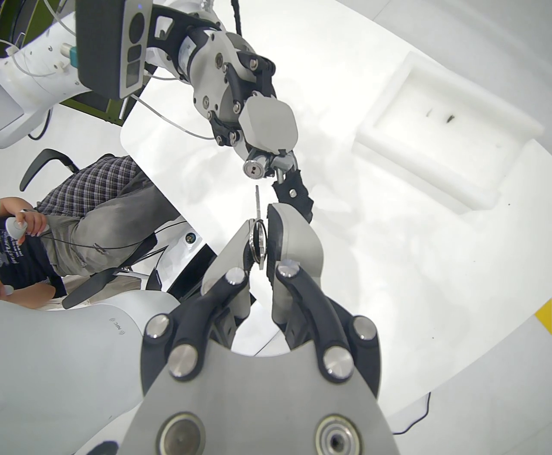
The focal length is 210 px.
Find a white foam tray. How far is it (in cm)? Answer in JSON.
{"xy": [409, 169], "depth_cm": 37.5}
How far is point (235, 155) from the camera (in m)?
0.491
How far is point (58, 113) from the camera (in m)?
1.559
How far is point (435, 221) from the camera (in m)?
0.371
